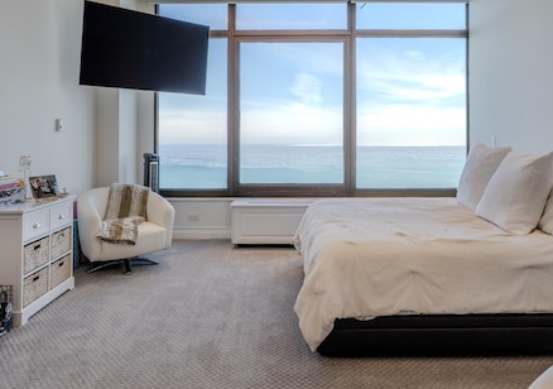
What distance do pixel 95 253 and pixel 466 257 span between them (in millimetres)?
3188

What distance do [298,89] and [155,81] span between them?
5.79 feet

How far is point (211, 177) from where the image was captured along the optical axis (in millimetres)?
5092

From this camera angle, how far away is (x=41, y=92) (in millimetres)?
3523

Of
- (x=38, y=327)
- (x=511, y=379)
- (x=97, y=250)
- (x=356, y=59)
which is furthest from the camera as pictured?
(x=356, y=59)

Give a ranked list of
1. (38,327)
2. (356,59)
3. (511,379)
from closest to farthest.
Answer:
(511,379) < (38,327) < (356,59)

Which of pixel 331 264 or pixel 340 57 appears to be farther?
pixel 340 57

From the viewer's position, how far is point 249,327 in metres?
2.70

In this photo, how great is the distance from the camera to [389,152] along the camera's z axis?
4933mm

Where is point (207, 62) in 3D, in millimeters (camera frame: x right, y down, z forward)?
(-852, -1665, 4750)

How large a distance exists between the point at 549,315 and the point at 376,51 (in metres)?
3.74

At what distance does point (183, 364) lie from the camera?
2.30 m

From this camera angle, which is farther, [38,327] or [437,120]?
[437,120]

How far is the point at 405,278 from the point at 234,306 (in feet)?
4.73

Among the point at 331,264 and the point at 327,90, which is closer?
the point at 331,264

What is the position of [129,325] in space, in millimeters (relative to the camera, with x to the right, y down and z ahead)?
(-999, 886, 2817)

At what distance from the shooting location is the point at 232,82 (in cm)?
494

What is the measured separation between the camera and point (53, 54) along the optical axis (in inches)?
144

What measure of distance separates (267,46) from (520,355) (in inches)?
167

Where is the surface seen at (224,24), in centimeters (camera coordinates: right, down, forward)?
(-67, -222, 487)

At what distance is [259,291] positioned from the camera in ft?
10.9

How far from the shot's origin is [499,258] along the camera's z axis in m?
2.10

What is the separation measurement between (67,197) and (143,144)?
1.76m
